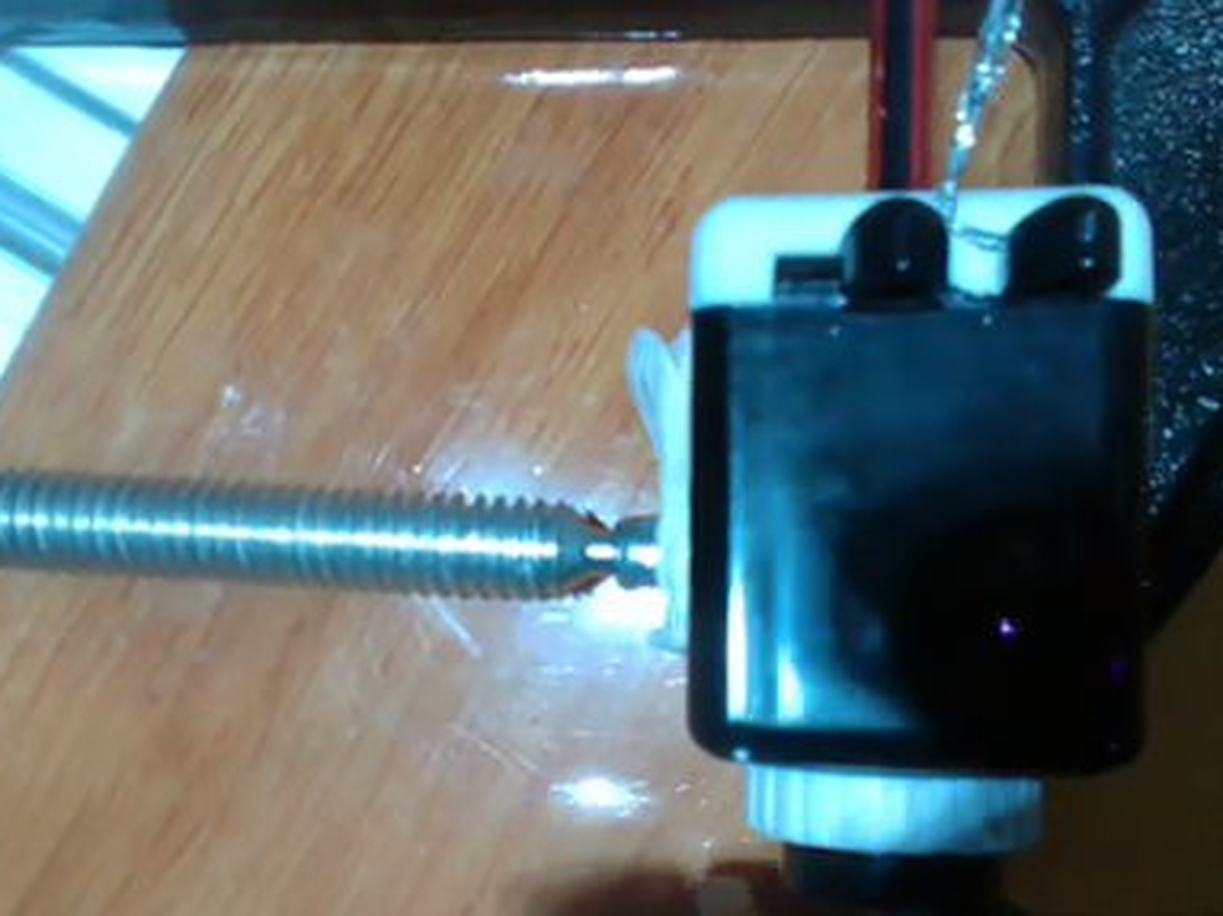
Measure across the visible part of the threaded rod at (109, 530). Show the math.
Real size: about 1.3 cm
Opposite edges: (107, 573), (113, 480)
Apparent size = sqrt((113 - 107)^2 + (573 - 480)^2) = 93 px
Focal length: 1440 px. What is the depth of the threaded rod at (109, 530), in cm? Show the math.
Distance = focal length * real size / apparent size = 1440 * 1.3 / 93 = 20.1 cm
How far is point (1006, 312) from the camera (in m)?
0.137
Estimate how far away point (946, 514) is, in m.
0.138
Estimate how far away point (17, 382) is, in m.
0.236
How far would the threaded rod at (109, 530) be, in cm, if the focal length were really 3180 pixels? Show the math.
Distance = focal length * real size / apparent size = 3180 * 1.3 / 93 = 44.5 cm
